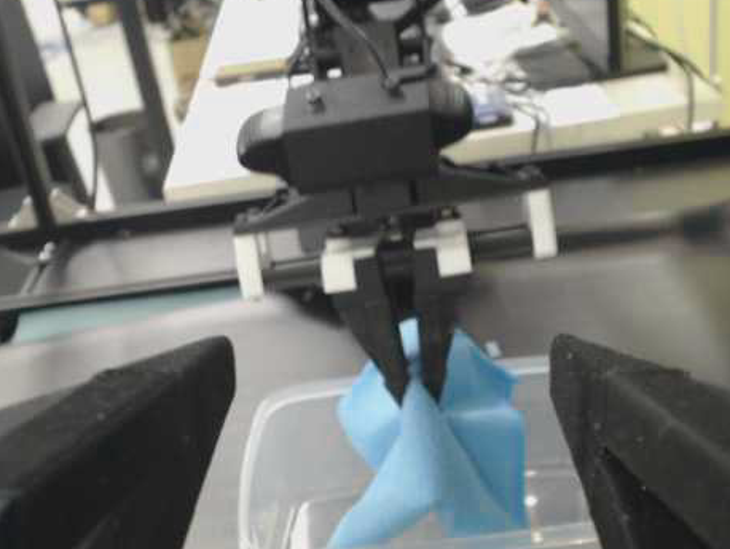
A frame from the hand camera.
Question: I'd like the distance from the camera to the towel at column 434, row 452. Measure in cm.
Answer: 44.6 centimetres or so.

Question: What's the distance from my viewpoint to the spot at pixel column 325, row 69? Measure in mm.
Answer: The spot at pixel column 325, row 69 sits about 529 millimetres away.

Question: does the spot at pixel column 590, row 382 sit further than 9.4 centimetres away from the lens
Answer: yes

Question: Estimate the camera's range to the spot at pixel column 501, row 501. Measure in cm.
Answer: Its depth is about 46.7 centimetres.

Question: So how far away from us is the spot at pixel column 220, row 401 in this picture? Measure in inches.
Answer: About 6.0 inches from the camera.

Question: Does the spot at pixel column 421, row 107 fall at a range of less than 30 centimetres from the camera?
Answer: no

